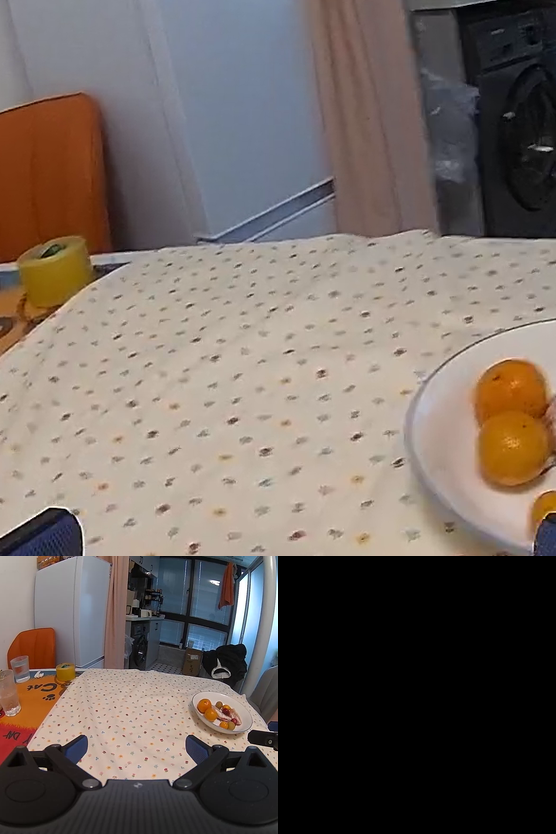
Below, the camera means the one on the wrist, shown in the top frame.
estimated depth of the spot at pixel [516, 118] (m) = 1.864
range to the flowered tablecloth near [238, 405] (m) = 0.480
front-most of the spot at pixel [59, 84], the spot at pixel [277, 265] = spot at pixel [277, 265]
